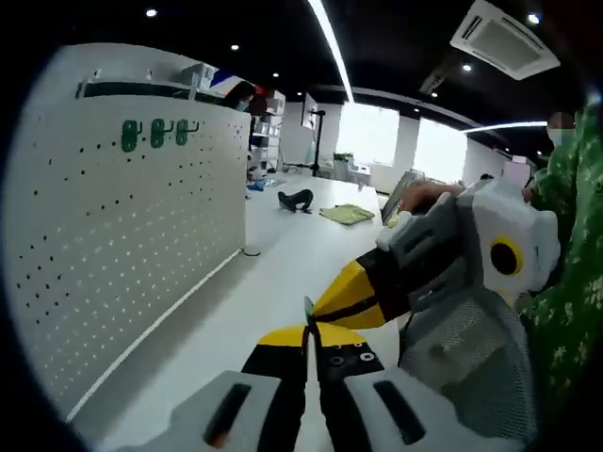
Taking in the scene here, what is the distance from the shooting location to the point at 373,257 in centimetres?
12.7

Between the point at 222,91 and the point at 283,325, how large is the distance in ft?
13.698

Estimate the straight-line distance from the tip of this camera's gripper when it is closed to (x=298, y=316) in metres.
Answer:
0.256

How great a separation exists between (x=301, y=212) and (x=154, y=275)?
703mm

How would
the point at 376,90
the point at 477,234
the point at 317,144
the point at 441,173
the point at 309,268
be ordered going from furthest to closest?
the point at 441,173 → the point at 376,90 → the point at 317,144 → the point at 309,268 → the point at 477,234

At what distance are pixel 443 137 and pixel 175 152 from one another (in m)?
6.433

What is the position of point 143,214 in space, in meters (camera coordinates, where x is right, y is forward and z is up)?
(-0.247, 0.222, 0.025)

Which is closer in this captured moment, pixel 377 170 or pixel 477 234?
pixel 477 234

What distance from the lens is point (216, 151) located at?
0.350 metres

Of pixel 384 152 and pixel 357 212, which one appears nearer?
pixel 357 212

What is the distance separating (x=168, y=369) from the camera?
0.191m

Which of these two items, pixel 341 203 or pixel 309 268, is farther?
pixel 341 203

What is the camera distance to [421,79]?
265.7 cm

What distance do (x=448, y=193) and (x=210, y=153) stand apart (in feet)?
1.274

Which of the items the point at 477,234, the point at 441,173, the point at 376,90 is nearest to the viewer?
the point at 477,234

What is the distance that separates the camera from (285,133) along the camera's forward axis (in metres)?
5.087

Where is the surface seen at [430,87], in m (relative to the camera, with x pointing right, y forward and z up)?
(2.543, 2.733, 3.000)

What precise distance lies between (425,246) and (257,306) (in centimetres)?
33.3

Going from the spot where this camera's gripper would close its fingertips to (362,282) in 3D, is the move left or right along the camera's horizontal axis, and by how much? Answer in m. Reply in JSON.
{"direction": "right", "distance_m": 0.037}

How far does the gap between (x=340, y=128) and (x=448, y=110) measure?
3.113 meters

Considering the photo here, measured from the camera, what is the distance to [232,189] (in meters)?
0.446

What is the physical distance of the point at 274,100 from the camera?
13.342 feet

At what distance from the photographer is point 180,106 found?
223 mm

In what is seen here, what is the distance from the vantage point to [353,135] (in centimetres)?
502.5

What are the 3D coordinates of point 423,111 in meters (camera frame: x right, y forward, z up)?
(3.307, 4.236, 3.423)

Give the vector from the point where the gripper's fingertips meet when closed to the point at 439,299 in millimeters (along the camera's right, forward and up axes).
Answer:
(106, 1, -4)

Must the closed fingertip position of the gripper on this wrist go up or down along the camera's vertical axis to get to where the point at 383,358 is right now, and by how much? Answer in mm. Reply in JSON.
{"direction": "down", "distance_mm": 166}
